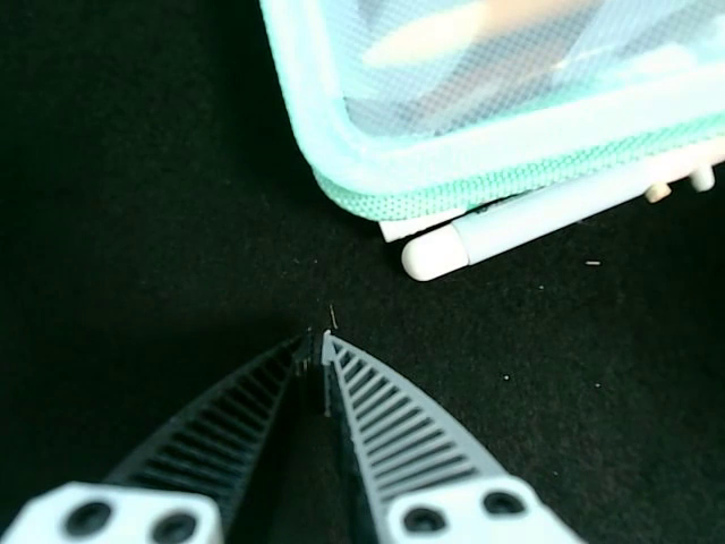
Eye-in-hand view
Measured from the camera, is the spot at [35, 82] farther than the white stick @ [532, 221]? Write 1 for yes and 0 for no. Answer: 1
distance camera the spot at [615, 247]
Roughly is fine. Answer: 15cm
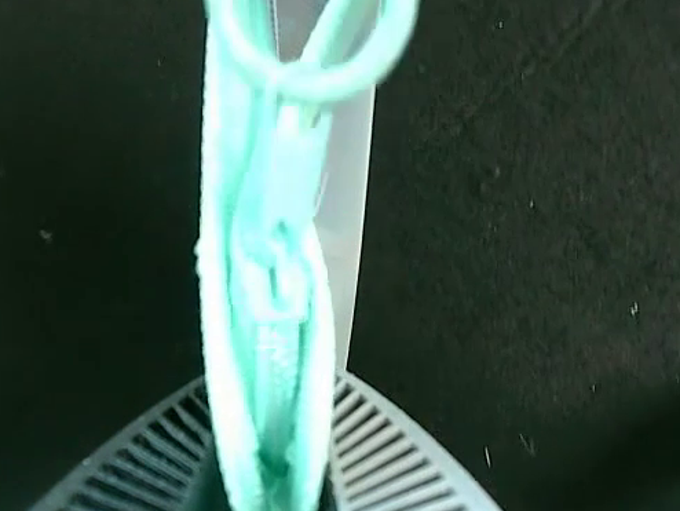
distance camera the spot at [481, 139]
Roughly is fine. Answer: 30cm
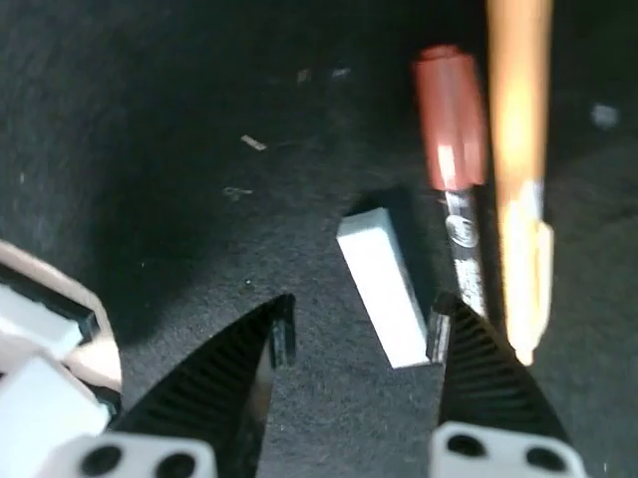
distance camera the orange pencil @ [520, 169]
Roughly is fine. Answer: 14cm
